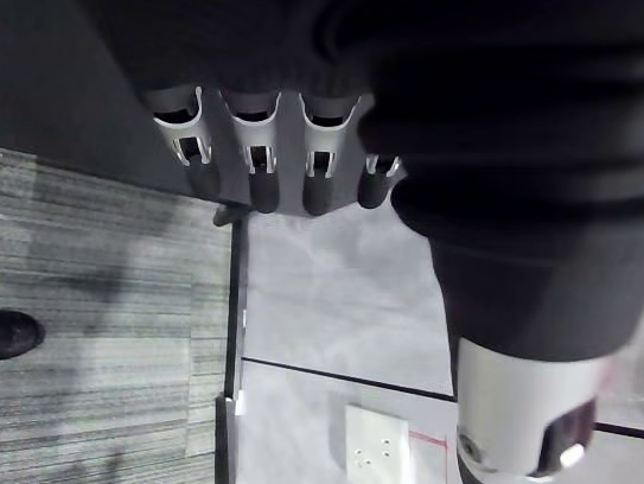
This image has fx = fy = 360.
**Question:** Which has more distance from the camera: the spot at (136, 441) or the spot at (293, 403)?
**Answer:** spot at (136, 441)

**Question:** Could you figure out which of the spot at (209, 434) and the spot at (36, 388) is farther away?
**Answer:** spot at (209, 434)

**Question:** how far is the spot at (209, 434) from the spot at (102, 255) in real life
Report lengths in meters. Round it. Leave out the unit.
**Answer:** 0.38

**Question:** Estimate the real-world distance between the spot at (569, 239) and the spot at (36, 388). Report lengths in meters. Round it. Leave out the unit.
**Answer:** 0.69

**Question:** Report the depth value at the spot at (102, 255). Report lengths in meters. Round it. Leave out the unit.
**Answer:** 0.60

